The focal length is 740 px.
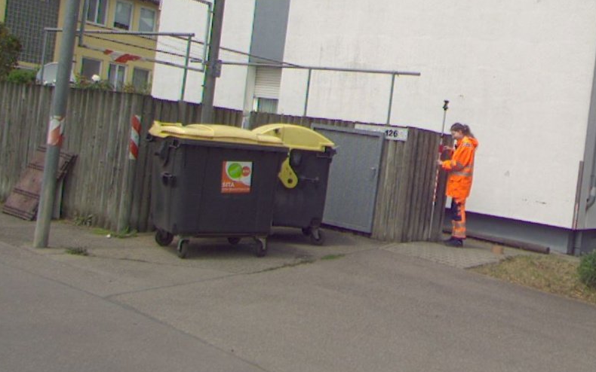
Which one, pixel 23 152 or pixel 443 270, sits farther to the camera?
pixel 23 152

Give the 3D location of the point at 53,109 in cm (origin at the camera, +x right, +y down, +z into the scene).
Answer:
(-298, -94, 1032)

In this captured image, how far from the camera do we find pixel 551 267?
379 inches

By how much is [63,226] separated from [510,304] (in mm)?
5505

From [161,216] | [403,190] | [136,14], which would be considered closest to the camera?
[161,216]

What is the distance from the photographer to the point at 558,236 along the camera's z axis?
12084mm

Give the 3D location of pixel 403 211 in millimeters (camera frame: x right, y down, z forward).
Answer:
(1488, 354, 10366)

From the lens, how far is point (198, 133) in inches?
318

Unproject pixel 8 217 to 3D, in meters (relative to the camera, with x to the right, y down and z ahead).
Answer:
(-3.39, 0.36, 10.09)

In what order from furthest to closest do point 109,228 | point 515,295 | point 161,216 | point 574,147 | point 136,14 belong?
point 136,14 > point 574,147 > point 109,228 > point 161,216 > point 515,295

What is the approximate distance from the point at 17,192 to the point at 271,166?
356 centimetres

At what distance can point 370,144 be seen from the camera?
1077 centimetres

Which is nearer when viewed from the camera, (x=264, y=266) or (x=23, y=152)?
(x=264, y=266)

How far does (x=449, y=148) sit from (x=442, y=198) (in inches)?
29.1

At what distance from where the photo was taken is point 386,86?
14494 mm

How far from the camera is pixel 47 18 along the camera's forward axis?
39.9 metres

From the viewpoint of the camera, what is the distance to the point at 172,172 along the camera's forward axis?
822 centimetres

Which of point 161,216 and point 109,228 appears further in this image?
point 109,228

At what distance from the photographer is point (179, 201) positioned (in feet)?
26.6

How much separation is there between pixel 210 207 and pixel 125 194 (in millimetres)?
1652

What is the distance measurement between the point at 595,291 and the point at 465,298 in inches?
78.4

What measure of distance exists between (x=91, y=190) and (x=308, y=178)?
257cm

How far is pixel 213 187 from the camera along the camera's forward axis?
26.5 ft
